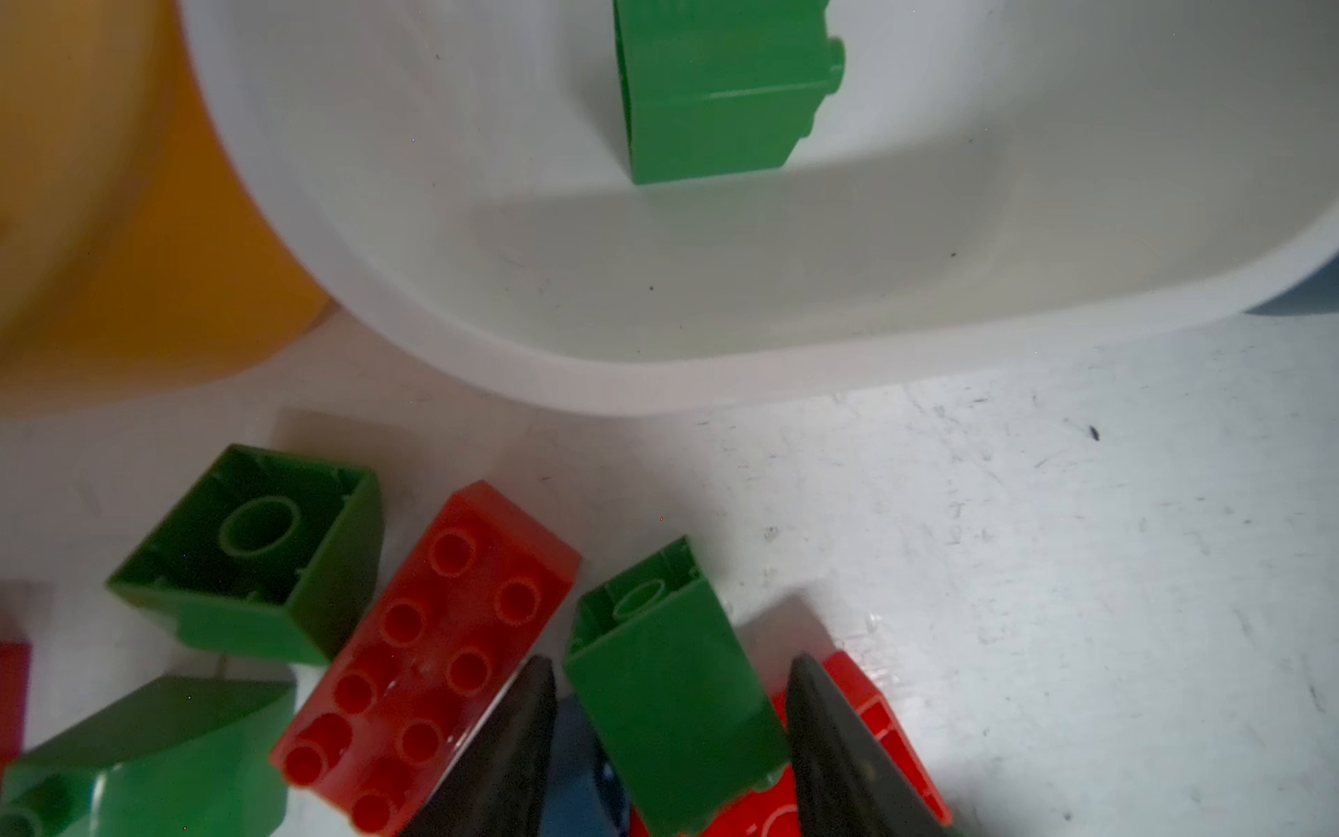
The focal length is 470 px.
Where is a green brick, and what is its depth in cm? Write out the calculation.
Location: (676, 704)
Endpoints: (597, 733), (745, 656)
Apparent size = sqrt((745 - 597)**2 + (733 - 656)**2) = 167 px
Physical size ~ 3.1 cm
Depth = focal length * physical size / apparent size = 470 * 3.1 / 167 = 8.7 cm
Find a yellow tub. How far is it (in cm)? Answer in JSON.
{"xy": [155, 289], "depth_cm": 6.4}
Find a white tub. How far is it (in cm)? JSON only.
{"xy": [1062, 176], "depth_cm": 11.0}
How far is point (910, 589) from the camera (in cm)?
12.6
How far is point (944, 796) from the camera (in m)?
0.127
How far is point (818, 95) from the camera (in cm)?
9.1
